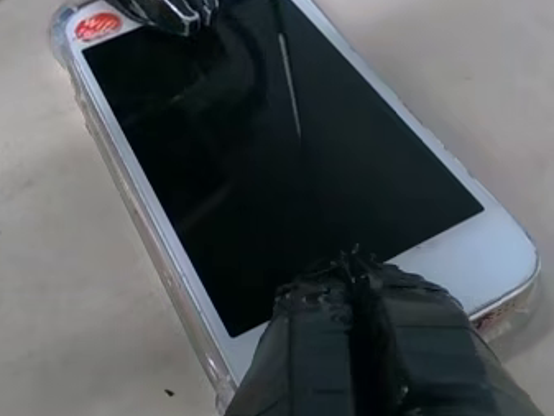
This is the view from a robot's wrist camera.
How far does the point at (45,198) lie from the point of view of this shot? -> 14.3 centimeters
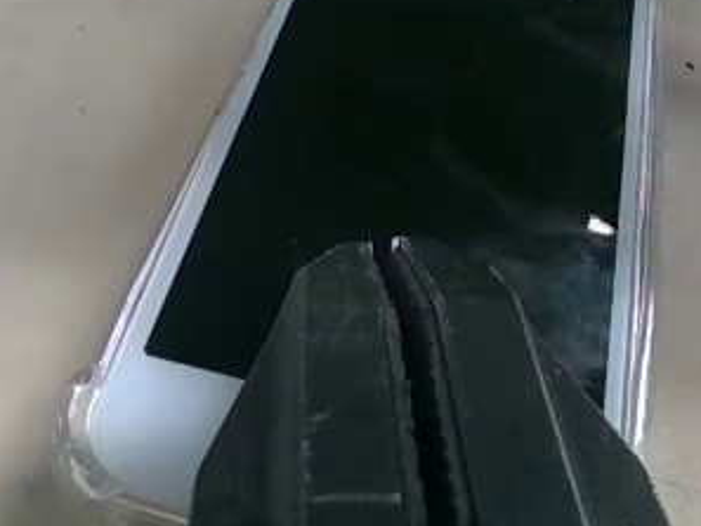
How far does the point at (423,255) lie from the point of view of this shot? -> 9.0 centimeters
